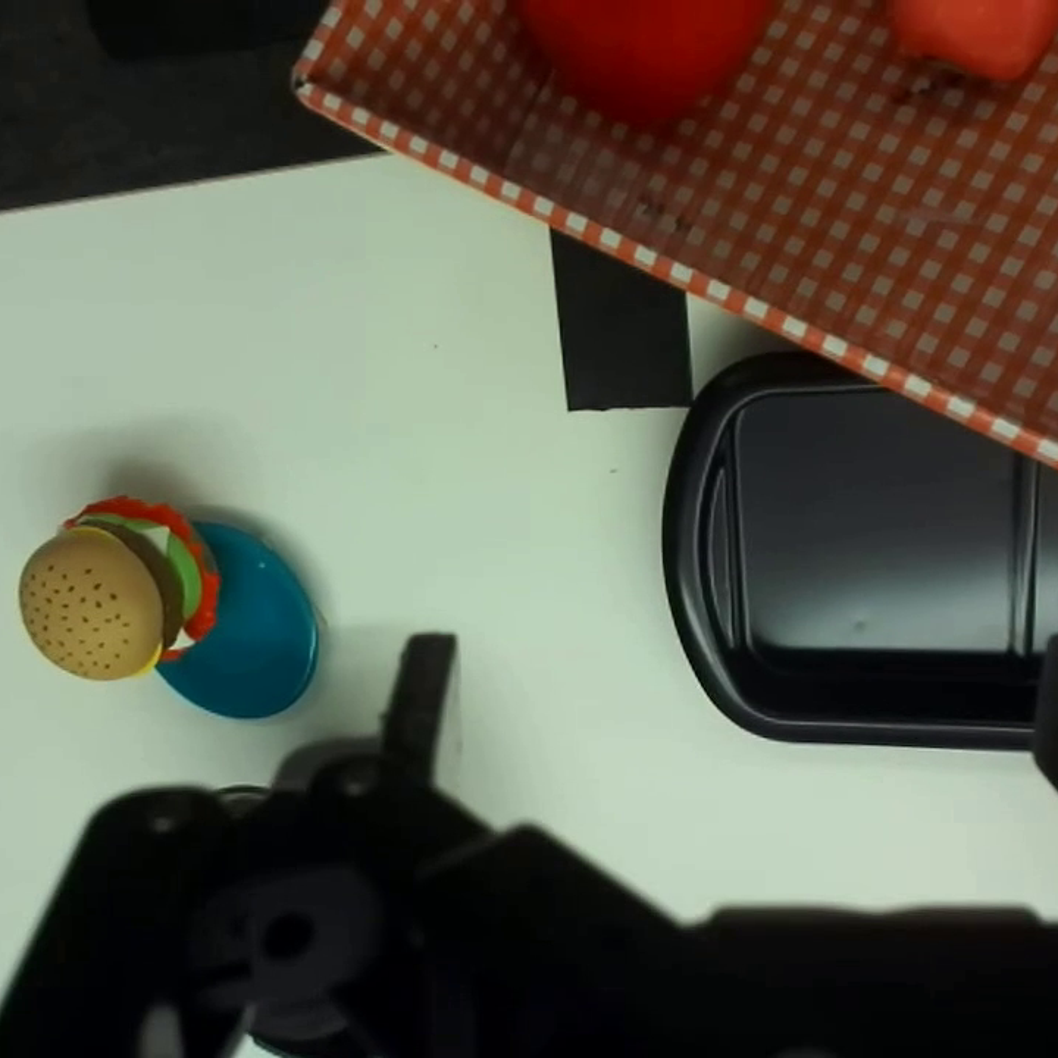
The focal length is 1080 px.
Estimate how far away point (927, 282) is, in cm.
35.6
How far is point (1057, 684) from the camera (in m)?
0.155
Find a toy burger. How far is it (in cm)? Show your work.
Location: (122, 575)
Endpoints: (39, 648), (196, 535)
Apparent span = √((196 − 39)² + (648 − 535)²) = 193 px
Real span ≈ 7.8 cm
Depth = focal length × real span / apparent span = 1080 × 7.8 / 193 = 43.6 cm
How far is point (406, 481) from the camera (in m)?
0.458
